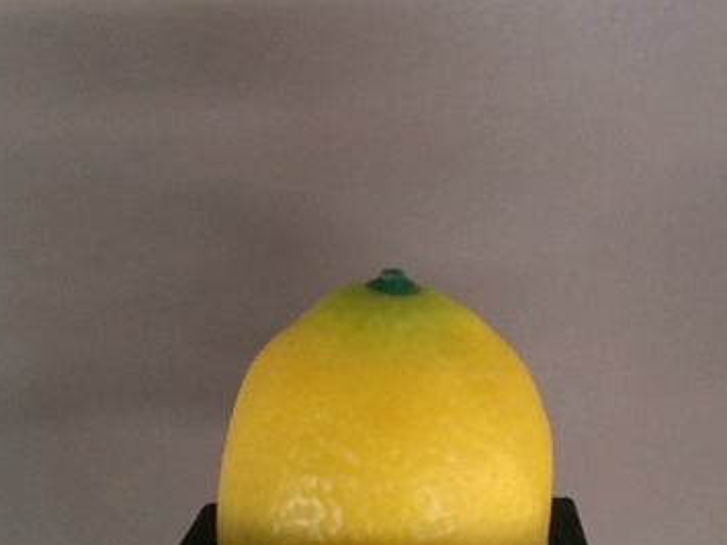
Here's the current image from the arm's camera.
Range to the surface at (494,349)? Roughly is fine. 0.15 m.
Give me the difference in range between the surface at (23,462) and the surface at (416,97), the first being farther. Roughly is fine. 0.06 m.
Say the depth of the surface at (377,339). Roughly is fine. 0.14 m.
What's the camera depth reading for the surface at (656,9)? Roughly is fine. 0.24 m.
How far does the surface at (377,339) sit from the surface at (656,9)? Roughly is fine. 0.16 m.
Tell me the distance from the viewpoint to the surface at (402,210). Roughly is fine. 0.27 m.
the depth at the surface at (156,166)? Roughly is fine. 0.27 m.
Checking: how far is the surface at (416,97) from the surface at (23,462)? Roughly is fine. 0.20 m.
